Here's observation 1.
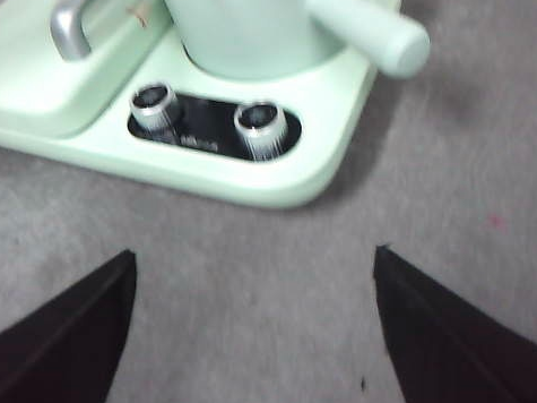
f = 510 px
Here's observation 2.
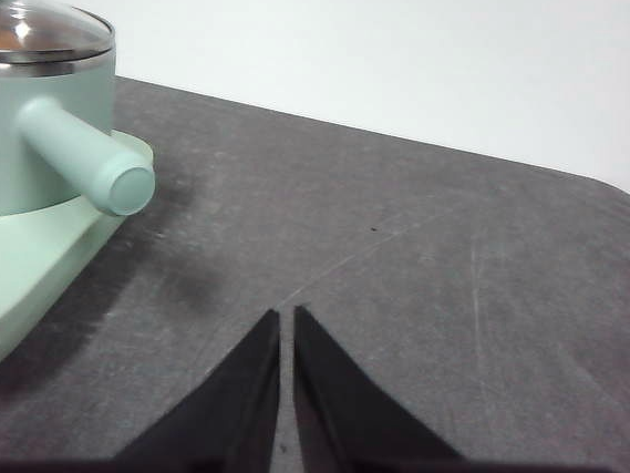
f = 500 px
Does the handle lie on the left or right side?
left
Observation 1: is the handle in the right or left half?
right
